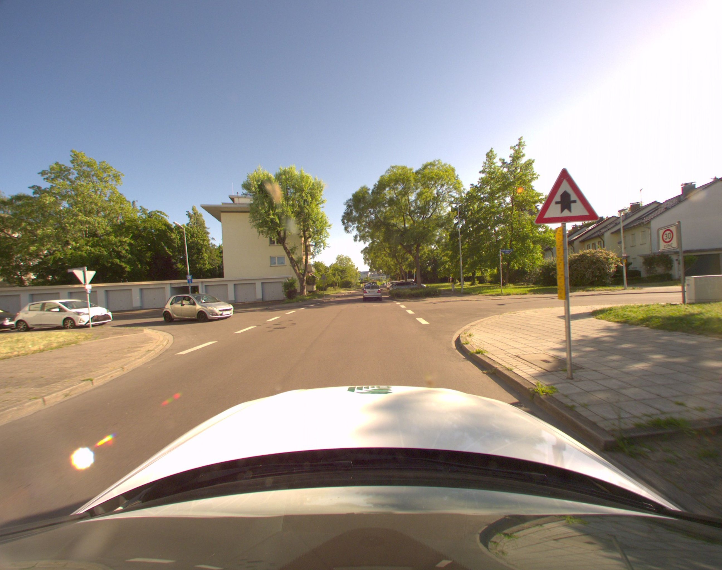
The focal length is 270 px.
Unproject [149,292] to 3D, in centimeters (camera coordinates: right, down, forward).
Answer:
(-2280, 99, 2849)

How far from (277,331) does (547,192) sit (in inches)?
338

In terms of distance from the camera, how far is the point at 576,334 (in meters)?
6.16

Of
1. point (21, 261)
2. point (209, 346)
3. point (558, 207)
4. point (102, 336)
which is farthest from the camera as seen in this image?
point (21, 261)

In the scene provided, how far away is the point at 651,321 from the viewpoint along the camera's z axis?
21.0 feet

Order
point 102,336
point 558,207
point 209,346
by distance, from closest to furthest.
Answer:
point 558,207 < point 209,346 < point 102,336

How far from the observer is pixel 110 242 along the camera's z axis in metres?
30.2

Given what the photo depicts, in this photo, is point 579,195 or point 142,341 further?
point 142,341

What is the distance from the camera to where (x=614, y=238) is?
116 ft

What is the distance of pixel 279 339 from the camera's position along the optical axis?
805 cm

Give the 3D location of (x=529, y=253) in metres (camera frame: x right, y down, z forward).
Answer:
(16.26, -2.94, 26.87)

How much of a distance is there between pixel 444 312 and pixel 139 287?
31.2 metres

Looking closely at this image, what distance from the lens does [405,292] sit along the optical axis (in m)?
25.6

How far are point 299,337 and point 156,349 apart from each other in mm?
3786

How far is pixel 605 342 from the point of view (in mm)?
5303

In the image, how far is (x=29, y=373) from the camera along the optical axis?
533cm

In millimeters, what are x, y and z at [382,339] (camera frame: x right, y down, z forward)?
(455, 1514, 7337)

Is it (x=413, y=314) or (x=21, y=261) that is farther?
(x=21, y=261)

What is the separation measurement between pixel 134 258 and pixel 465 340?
1500 inches

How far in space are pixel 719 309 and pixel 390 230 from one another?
21.7 metres

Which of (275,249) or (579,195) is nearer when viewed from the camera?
(579,195)

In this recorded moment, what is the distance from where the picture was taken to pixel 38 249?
27.6m

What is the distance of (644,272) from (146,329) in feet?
138
